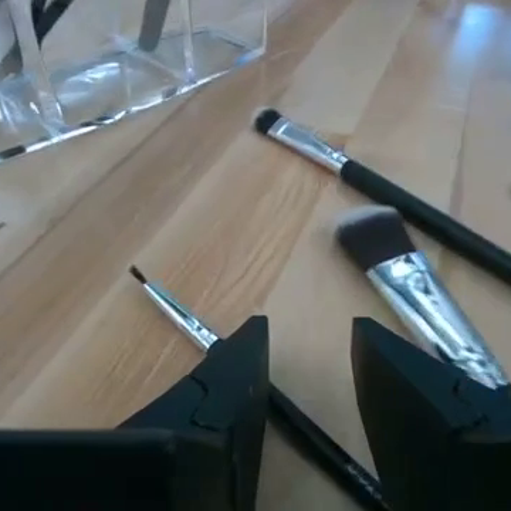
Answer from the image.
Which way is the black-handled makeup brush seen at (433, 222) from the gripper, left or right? From what I can see, right.
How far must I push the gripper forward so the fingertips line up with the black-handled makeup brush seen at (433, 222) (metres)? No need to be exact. About 0.05 m along the axis.
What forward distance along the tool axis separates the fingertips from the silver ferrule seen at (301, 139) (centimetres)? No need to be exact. Roughly 10 cm ahead of the tips.
